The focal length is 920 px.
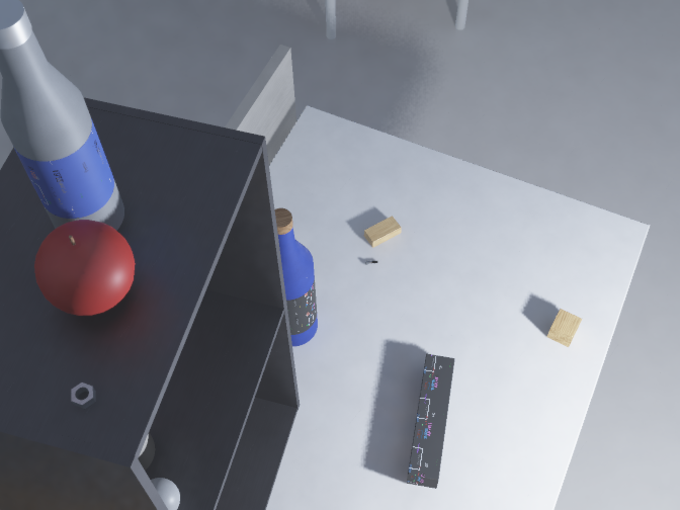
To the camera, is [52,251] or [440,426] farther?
[440,426]

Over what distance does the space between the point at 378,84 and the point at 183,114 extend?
551 mm

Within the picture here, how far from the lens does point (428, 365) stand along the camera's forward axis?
4.430ft

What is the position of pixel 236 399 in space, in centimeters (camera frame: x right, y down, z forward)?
(-11.6, 16.2, 102.6)

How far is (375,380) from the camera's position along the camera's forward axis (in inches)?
54.39

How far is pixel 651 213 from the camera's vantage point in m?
2.34

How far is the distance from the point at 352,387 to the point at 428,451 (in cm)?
16.1

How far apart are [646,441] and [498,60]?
1162 millimetres

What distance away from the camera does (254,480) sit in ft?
4.25

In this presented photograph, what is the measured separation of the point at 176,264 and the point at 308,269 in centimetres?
51.2

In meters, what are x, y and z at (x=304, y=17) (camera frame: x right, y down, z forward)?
(-0.107, -0.704, 2.716)

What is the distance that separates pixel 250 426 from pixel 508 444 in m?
0.38

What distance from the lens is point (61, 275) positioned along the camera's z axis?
67.9 cm

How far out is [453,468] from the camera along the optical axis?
1.31 metres

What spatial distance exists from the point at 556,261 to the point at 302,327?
0.44 meters

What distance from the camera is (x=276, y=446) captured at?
1319mm

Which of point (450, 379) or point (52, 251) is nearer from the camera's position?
point (52, 251)

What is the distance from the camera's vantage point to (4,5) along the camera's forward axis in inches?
23.16

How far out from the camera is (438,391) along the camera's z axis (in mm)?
1329

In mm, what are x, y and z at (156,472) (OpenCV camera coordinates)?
(-197, 233, 983)
